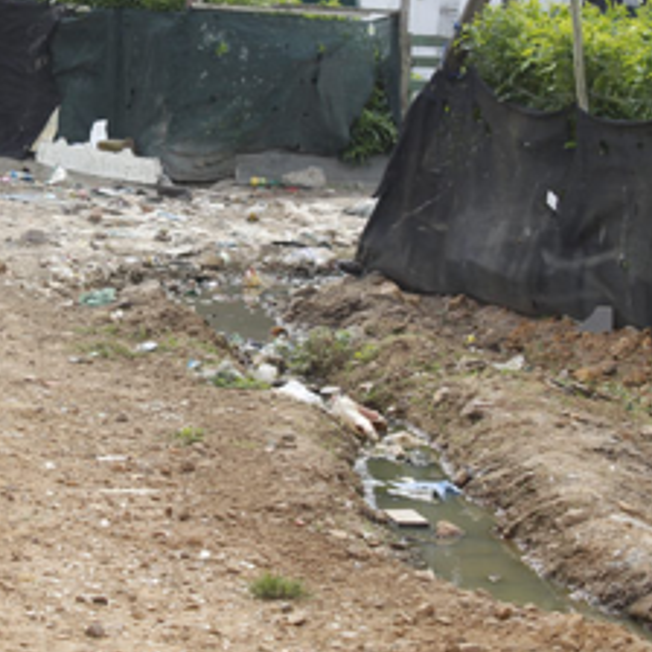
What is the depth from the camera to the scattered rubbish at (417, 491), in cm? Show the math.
Opposite edges: (383, 487), (460, 490)
Actual size parallel to the image plane ≈ 33.9 cm
Size in pixels = √((460 - 383)² + (490 - 487)²) = 77 px
Focal length ≈ 1650 px
Depth = focal length · actual size / size in pixels = 1650 · 33.9 / 77 = 726.4 cm
